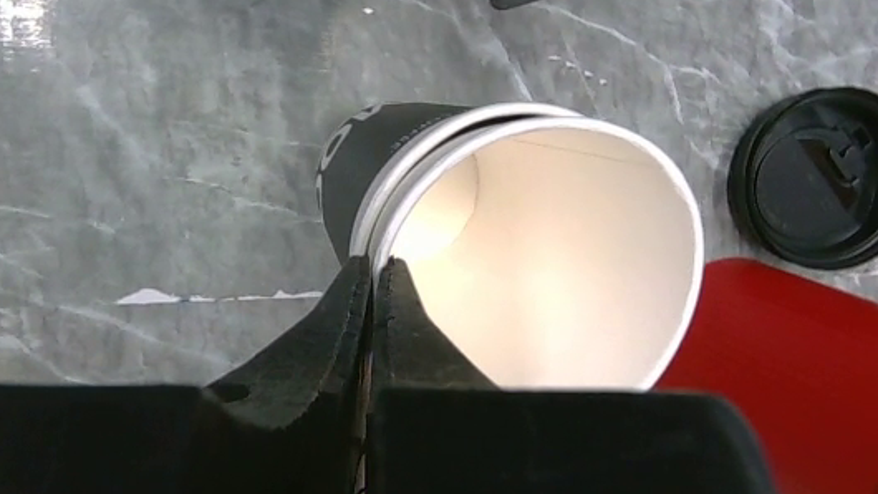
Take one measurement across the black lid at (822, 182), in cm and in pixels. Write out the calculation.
Actual span ≈ 9.0 cm
Edge pixels: (822, 90), (822, 267)
Apparent span = 267 − 90 = 177 px
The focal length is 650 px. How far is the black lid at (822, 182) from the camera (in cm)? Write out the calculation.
Distance = focal length × actual span ÷ apparent span = 650 × 9.0 ÷ 177 = 33.1 cm
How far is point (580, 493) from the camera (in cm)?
3.1
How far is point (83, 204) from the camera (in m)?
0.260
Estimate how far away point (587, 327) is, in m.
0.190
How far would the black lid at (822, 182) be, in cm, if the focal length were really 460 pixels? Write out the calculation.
Distance = focal length × actual span ÷ apparent span = 460 × 9.0 ÷ 177 = 23.4 cm
